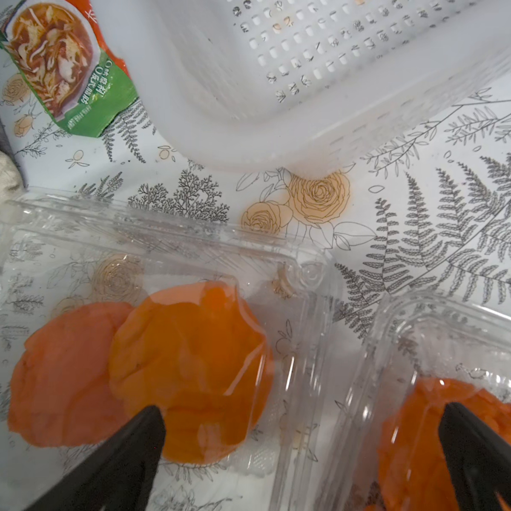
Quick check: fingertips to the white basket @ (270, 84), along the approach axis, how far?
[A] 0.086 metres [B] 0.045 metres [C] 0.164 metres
C
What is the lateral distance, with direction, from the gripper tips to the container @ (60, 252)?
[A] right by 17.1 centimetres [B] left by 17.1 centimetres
B
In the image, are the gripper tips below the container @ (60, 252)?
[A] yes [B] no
A
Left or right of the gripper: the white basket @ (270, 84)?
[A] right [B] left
B
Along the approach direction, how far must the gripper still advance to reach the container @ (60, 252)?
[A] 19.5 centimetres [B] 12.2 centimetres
B
